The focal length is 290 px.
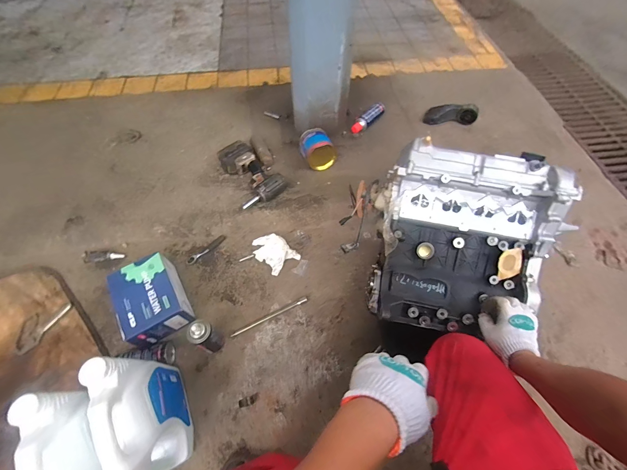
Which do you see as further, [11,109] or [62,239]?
[11,109]

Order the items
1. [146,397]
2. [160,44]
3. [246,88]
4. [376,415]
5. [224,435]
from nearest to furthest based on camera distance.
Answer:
[376,415] < [146,397] < [224,435] < [246,88] < [160,44]

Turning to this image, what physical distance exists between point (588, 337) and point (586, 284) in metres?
0.169

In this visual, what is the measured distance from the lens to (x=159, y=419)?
60.2cm

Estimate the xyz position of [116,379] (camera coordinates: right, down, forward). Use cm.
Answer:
(-38.7, 28.3, 56.1)

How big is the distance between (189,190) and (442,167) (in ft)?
2.781

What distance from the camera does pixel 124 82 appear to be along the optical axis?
4.687ft

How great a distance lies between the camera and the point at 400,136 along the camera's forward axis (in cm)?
123.7

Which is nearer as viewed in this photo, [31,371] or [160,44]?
[31,371]

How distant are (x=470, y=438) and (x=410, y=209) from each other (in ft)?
1.475

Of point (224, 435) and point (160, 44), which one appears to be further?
point (160, 44)

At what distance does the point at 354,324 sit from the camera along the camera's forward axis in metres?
0.871

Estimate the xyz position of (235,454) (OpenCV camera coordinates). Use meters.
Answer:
(-0.190, 0.537, 0.700)

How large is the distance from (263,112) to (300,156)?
1.127 ft

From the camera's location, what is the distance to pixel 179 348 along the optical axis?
83.0 cm

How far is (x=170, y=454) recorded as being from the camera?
0.652 meters

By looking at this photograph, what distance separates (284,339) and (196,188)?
0.629 metres

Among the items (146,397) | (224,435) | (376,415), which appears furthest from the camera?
(224,435)

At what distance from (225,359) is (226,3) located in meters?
2.225

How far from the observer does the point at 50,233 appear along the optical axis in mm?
984

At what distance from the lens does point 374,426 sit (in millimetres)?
297

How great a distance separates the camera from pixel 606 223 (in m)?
1.028

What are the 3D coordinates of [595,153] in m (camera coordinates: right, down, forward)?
(1.239, -0.359, 1.255)
